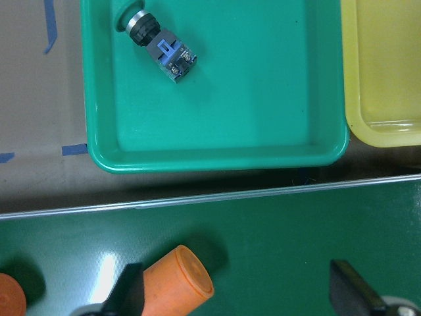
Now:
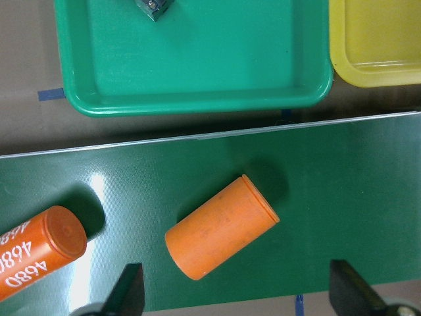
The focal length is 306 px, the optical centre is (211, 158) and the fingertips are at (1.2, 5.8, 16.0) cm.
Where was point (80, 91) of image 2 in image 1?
[102, 148]
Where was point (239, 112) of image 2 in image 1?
[256, 169]
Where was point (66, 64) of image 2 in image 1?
[91, 123]
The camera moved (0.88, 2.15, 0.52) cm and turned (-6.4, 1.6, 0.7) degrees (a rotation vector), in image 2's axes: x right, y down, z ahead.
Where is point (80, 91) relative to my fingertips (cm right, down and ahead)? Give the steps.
In image 1: (102, 148)
Lens distortion: small
Without the rotation = (102, 148) rotated by (6.4, -1.6, -0.7) degrees = (91, 115)
Disparity in y = 115 − 91 = 24 px
Pixels from centre = 115 − 158 = -43 px
Depth = (focal length × move down − pixels from centre × move ahead) ÷ disparity = (306 × 2.15 − (-43) × 0.52) ÷ 24 = (657.9 − (-22.36)) ÷ 24 = 680.26 ÷ 24 = 28.3 cm
Right of the camera = (x − centre x) × depth ÷ focal length = (80 − 211) × 28.3 ÷ 306 = -12.1 cm
Down from the camera = (y − centre y) × depth ÷ focal length = (91 − 158) × 28.3 ÷ 306 = -6.2 cm
From the fingertips = (right, down, depth) − fingertips = (-12.1, -6.2, 28.3) − (1.2, 5.8, 16.0) = (-13.3, -12.0, 12.3) cm
Is that point where the fingertips would close? no
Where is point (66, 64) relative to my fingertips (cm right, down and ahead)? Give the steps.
In image 1: (91, 123)
Lens distortion: small
Without the rotation = (91, 123) rotated by (6.4, -1.6, -0.7) degrees = (78, 89)
Disparity in y = 89 − 64 = 25 px
Pixels from centre = 89 − 158 = -69 px
Depth = (focal length × move down − pixels from centre × move ahead) ÷ disparity = (306 × 2.15 − (-69) × 0.52) ÷ 25 = (657.9 − (-35.88)) ÷ 25 = 693.78 ÷ 25 = 27.8 cm
Right of the camera = (x − centre x) × depth ÷ focal length = (66 − 211) × 27.8 ÷ 306 = -13.2 cm
Down from the camera = (y − centre y) × depth ÷ focal length = (64 − 158) × 27.8 ÷ 306 = -8.5 cm
From the fingertips = (right, down, depth) − fingertips = (-13.2, -8.5, 27.8) − (1.2, 5.8, 16.0) = (-14.4, -14.3, 11.8) cm
Is that point where the fingertips would close? no
